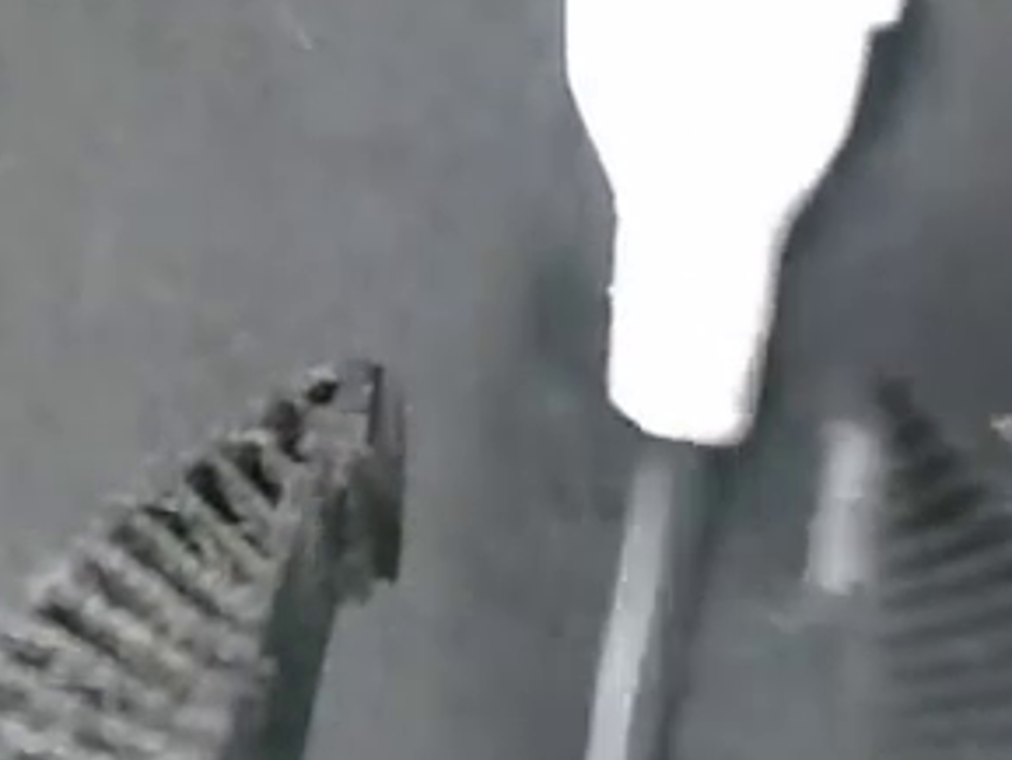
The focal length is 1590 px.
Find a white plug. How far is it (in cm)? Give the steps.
Position in the image: (719, 29)
Edge pixels: (573, 90), (867, 45)
Apparent span = sqrt((867 - 573)**2 + (90 - 45)**2) = 297 px
True span ~ 2.2 cm
Distance = focal length * true span / apparent span = 1590 * 2.2 / 297 = 11.8 cm
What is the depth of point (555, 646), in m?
0.136
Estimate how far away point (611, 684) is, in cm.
13.5
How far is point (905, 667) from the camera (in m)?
0.091
